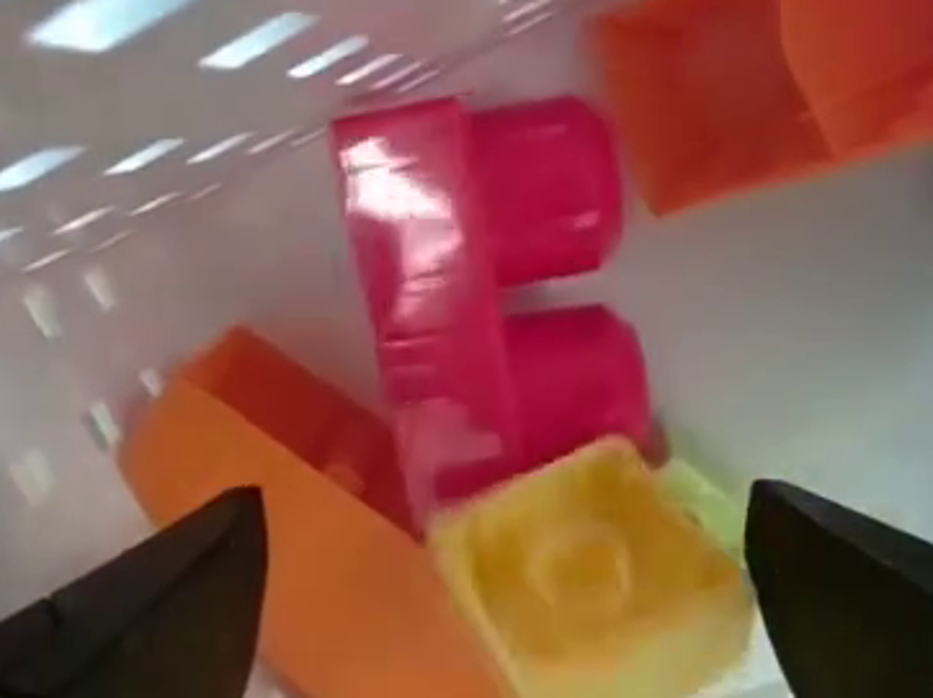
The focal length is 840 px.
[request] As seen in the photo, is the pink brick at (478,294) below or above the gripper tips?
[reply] Above.
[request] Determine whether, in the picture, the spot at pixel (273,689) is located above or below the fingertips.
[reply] Below.
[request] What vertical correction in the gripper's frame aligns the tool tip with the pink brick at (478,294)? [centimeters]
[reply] up: 2.8
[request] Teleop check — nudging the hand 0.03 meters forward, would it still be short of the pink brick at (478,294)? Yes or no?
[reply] No.
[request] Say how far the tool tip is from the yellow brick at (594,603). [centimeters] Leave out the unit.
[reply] 1.2
